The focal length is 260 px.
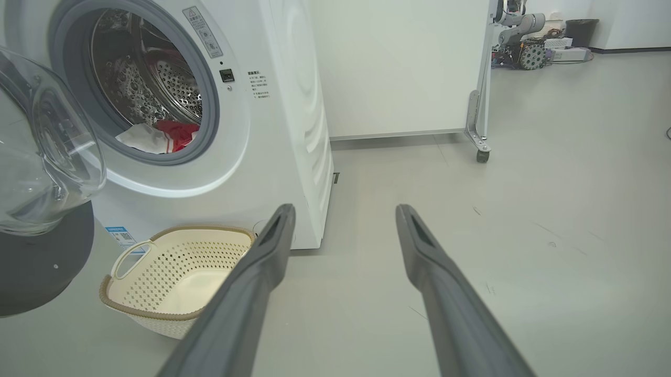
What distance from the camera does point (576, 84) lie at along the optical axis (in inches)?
64.61

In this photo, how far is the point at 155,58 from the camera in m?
0.72

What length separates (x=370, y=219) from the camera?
800mm

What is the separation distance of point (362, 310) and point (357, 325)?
3.6 cm

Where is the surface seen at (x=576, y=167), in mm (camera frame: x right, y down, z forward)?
(858, -143, 891)

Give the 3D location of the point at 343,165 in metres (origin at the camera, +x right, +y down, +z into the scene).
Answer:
(0.033, -0.179, 1.090)

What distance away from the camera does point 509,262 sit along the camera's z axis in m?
0.61

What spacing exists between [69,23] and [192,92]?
0.38 meters

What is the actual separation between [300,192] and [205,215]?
248 mm

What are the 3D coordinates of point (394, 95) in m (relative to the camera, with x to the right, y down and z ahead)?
(0.230, -0.433, 0.998)

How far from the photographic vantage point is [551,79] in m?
1.79

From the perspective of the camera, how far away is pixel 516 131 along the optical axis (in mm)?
1174

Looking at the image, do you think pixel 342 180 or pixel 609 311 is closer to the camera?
pixel 609 311

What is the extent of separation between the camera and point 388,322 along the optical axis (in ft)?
1.74

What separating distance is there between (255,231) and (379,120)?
27.60 inches

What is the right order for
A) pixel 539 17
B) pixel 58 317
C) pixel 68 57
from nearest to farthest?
pixel 68 57
pixel 58 317
pixel 539 17

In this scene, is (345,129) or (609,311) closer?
(609,311)

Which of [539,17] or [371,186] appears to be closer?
[371,186]

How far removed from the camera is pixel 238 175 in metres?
0.55

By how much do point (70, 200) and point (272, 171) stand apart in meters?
0.32

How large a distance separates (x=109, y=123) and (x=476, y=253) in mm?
904

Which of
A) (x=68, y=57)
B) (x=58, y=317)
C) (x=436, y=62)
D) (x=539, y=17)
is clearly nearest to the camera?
(x=68, y=57)

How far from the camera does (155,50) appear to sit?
0.71m
